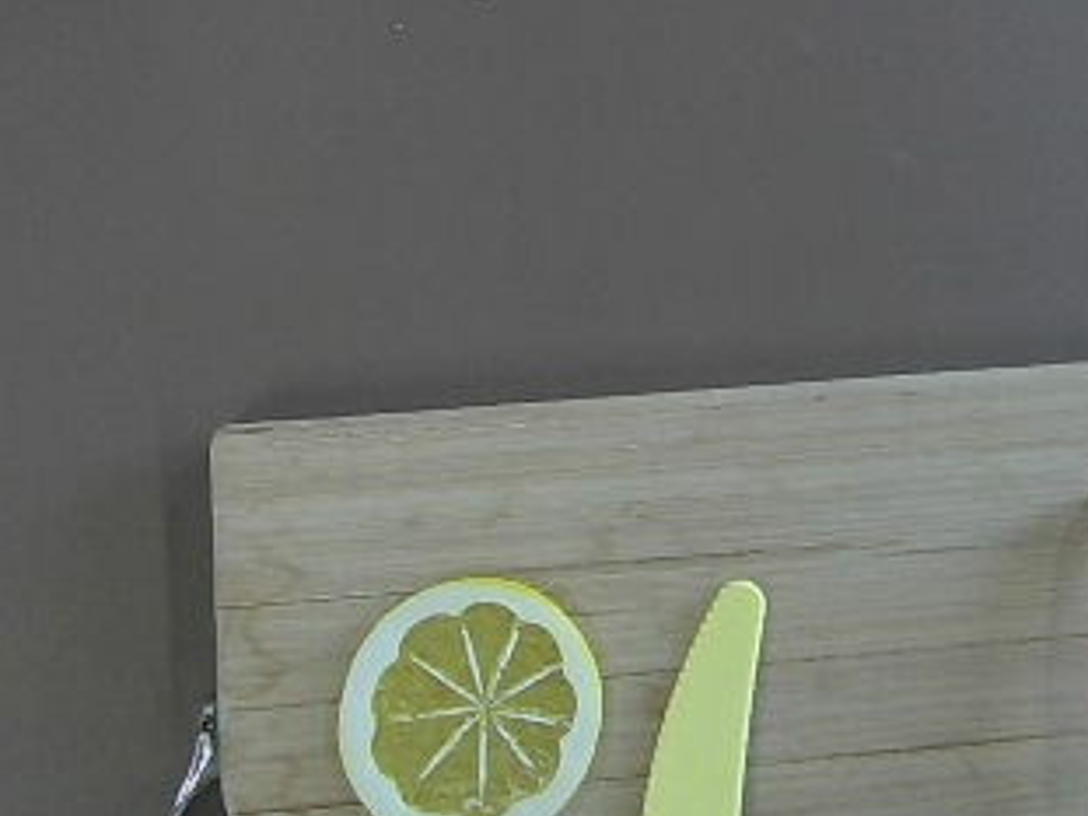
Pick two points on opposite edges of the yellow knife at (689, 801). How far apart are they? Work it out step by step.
Physical size ≈ 2.0 cm
Edges: (649, 798), (740, 806)
Apparent size = sqrt((740 - 649)^2 + (806 - 798)^2) = 91 px
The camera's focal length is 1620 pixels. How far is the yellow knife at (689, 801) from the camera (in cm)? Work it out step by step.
Distance = focal length * physical size / apparent size = 1620 * 2.0 / 91 = 35.6 cm
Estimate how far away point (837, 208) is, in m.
0.410
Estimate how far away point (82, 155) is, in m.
0.389
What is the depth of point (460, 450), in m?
0.373
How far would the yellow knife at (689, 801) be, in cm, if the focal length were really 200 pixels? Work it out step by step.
Distance = focal length * physical size / apparent size = 200 * 2.0 / 91 = 4.4 cm
